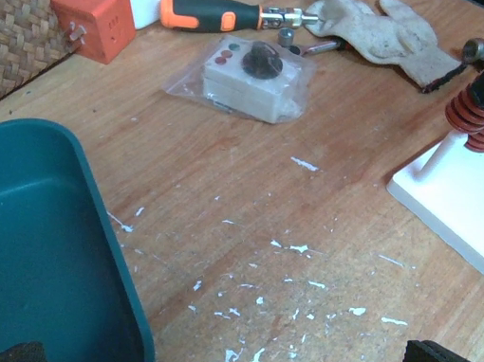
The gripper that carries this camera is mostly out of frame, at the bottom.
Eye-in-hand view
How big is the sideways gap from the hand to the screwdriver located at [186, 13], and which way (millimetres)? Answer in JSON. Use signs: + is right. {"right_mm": -44}
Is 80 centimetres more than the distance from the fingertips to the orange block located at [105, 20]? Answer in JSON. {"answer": true}
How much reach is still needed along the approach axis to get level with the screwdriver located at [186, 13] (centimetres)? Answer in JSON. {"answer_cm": 40.8}
